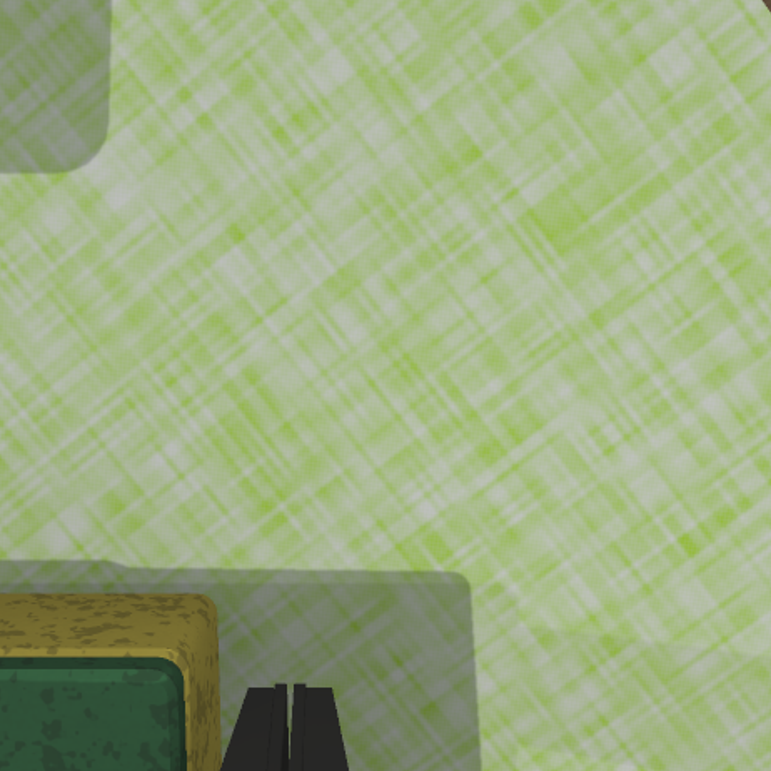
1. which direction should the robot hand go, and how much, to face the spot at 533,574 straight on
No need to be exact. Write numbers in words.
Four centimetres right, one centimetre up.
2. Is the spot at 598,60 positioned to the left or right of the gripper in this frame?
Right.
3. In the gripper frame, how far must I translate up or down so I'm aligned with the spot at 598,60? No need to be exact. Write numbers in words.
Eight centimetres up.
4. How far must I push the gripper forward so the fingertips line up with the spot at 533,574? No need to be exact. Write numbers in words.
Two centimetres.
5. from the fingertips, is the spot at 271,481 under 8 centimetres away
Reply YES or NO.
YES.
